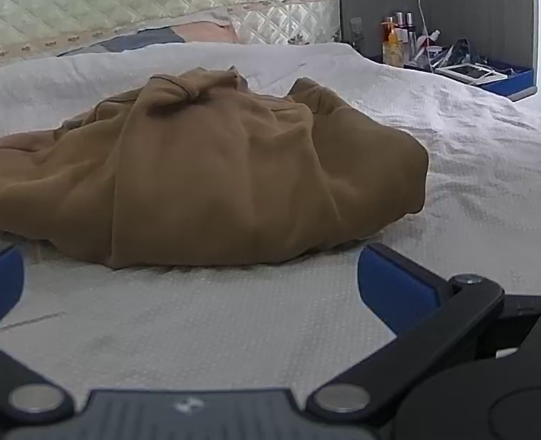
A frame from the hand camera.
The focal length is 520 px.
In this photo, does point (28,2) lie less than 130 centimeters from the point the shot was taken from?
Yes
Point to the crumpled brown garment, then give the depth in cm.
(183,181), 45 centimeters
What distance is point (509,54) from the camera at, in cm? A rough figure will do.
133 centimeters
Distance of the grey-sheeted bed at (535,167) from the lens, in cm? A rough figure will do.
62 centimeters
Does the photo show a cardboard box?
No
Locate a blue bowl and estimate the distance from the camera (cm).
This image doesn't seem to have a blue bowl in it.
